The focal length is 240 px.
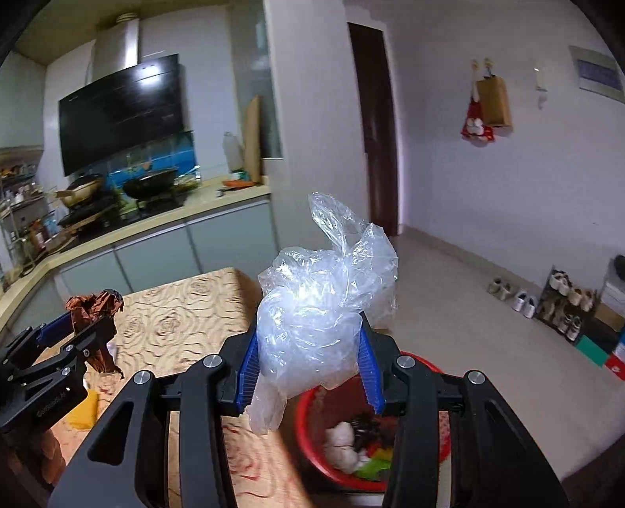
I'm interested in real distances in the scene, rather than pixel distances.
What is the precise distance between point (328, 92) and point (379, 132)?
4.356 feet

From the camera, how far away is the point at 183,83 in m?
1.055

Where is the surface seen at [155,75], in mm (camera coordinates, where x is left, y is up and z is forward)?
(894, 1029, 883)

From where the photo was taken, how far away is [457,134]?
1404mm

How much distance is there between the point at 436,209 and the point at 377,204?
539mm

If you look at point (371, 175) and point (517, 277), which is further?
point (371, 175)

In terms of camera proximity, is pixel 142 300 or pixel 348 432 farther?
pixel 142 300

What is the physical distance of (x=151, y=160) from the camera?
1.164 metres

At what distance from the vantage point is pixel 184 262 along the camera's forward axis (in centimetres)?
96.4

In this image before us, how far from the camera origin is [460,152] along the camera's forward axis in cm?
144.4

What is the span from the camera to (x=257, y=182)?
1.050 meters

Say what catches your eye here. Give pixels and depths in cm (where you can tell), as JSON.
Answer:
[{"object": "clear plastic bag", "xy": [319, 309]}, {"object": "red basket", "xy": [311, 400], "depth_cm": 27.0}]

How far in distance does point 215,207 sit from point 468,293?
1566 millimetres

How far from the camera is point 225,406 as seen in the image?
60mm

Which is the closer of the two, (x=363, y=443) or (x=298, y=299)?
(x=298, y=299)

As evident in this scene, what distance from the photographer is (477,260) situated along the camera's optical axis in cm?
158.3

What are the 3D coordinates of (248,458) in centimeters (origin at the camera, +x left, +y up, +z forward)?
(7.0, -22.5, 19.0)

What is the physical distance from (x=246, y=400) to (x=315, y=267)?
0.067 m
